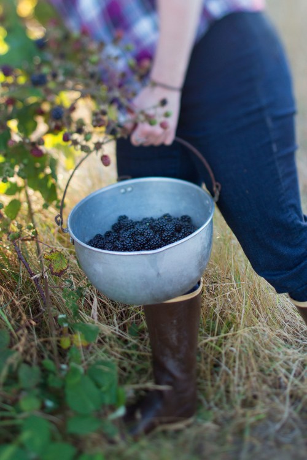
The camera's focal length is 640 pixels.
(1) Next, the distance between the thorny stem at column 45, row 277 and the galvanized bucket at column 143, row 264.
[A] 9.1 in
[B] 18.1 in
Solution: A
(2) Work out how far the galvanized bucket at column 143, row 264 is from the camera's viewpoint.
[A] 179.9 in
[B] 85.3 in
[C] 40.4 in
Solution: C
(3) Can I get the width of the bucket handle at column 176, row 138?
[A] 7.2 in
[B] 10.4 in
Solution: B
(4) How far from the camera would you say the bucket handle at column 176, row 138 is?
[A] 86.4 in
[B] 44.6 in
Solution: B
